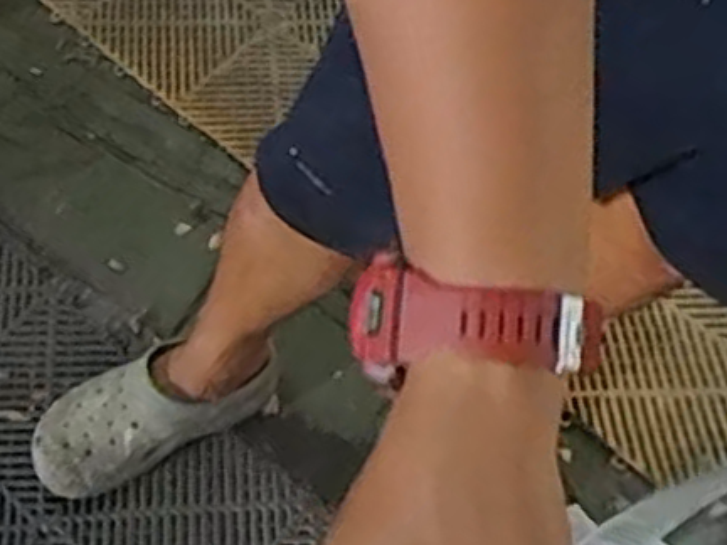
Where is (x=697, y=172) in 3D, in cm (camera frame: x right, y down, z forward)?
(18.2, -5.7, 58.7)

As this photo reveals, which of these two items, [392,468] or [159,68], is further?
[159,68]

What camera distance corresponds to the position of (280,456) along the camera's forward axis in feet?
3.749

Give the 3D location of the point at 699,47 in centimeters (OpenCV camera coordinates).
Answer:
(16.1, -11.0, 51.2)

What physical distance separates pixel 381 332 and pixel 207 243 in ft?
3.122

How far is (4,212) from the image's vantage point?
123.2cm

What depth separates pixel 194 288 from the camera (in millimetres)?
1231

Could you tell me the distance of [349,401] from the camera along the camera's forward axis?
1.201 meters

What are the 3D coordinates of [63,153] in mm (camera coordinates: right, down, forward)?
(-398, -156, 1284)

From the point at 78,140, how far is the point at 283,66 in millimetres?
309

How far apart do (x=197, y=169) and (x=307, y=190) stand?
62.3 centimetres

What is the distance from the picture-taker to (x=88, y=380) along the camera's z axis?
3.627 feet

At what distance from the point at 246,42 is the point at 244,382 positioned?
540mm

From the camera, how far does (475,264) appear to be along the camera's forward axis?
309 millimetres

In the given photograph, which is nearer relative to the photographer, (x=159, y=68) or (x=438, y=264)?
(x=438, y=264)

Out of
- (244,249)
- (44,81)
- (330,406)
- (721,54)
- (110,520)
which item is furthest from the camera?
(44,81)

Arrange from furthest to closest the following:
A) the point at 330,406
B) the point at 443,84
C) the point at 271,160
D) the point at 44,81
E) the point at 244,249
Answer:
1. the point at 44,81
2. the point at 330,406
3. the point at 244,249
4. the point at 271,160
5. the point at 443,84

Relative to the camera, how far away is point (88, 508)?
3.505 feet

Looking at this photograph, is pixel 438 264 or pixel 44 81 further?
pixel 44 81

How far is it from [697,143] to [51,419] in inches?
29.38

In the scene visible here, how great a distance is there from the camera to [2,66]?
1310 mm

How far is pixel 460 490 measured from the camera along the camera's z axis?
0.297m

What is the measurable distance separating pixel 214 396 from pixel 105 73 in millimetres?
529
